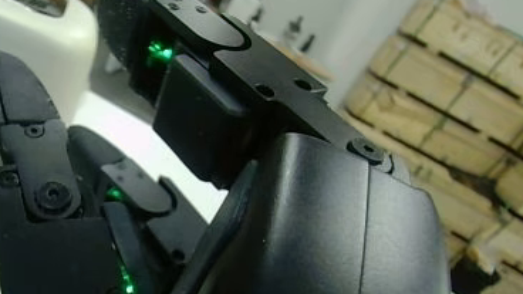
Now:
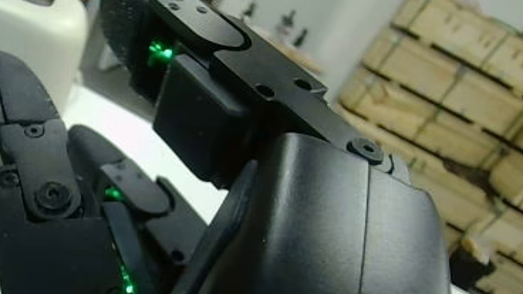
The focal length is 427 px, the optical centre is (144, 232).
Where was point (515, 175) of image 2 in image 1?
[521, 185]
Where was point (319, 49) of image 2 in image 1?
[325, 55]
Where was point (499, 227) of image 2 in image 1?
[504, 237]
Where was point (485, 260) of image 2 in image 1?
[490, 270]
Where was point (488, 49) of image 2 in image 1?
[495, 57]
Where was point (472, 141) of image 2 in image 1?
[478, 150]
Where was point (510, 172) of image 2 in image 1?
[517, 182]
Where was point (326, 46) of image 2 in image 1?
[333, 52]
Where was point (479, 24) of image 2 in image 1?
[487, 33]
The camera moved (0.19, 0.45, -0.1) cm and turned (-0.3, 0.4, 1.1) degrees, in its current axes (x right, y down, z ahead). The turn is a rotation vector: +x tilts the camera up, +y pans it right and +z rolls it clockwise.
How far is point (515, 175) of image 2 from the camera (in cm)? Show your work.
Same point in image 1: (521, 185)
Lens distortion: small
Corrected for the turn = (521, 185) rotated by (0.3, -0.4, -1.1) degrees = (515, 176)
Shift in y = 176 - 175 = 1 px, too small to triangulate
Depth by eye ≈ 275.3 cm
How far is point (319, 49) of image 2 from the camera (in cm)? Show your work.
Same point in image 1: (325, 55)
Lens distortion: small
Corrected for the turn = (325, 55) rotated by (0.3, -0.4, -1.1) degrees = (318, 49)
Shift in x = 318 - 319 = -1 px, too small to triangulate
Depth by eye ≈ 357.8 cm
